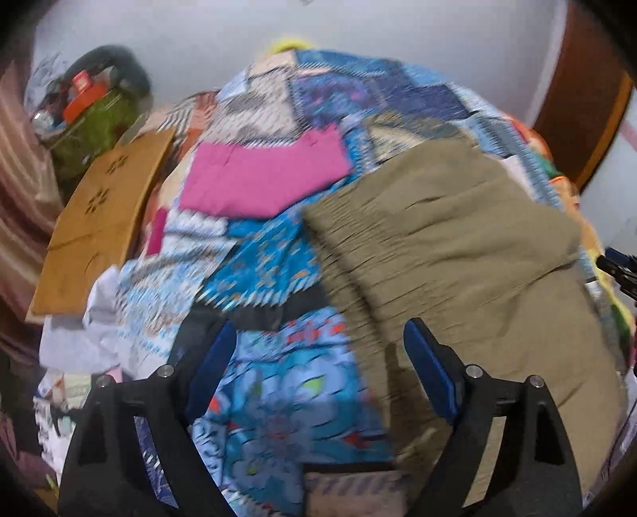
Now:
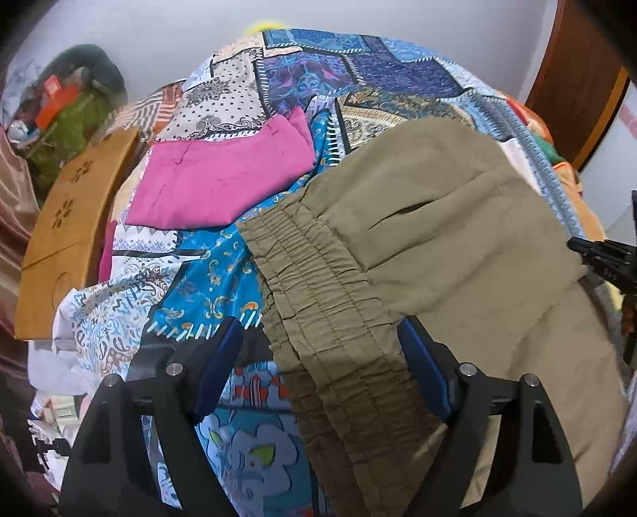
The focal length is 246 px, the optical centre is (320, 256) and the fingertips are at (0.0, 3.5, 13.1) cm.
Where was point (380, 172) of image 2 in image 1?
[407, 177]
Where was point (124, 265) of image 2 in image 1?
[175, 243]
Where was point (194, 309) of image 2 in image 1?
[243, 282]
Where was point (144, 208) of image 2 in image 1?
[195, 197]
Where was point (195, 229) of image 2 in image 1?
[243, 219]
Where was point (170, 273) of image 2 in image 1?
[222, 252]
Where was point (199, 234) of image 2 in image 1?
[247, 223]
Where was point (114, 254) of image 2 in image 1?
[166, 234]
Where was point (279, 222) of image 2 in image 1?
[337, 206]
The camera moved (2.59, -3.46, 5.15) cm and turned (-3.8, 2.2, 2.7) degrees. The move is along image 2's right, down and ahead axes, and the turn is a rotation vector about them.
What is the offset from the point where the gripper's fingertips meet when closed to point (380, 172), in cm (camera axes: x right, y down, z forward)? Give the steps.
In image 1: (407, 177)
Lens distortion: too large to triangulate
Estimated depth ≈ 16.4 cm
Right of the camera ≈ 4.3 cm
Down from the camera ≈ -6.0 cm
Offset = (right, down, depth) - fingertips = (4.3, -6.0, 16.4) - (0.0, 3.5, 13.1) = (4.3, -9.5, 3.3) cm
Is that point where the fingertips would close? no
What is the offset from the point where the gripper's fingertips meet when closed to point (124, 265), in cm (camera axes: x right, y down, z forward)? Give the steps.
In image 1: (175, 243)
Lens distortion: too large to triangulate
Estimated depth ≈ 20.5 cm
Right of the camera ≈ -21.4 cm
Down from the camera ≈ 1.0 cm
Offset = (right, down, depth) - fingertips = (-21.4, 1.0, 20.5) - (0.0, 3.5, 13.1) = (-21.4, -2.5, 7.4) cm
Is that point where the fingertips would close? no
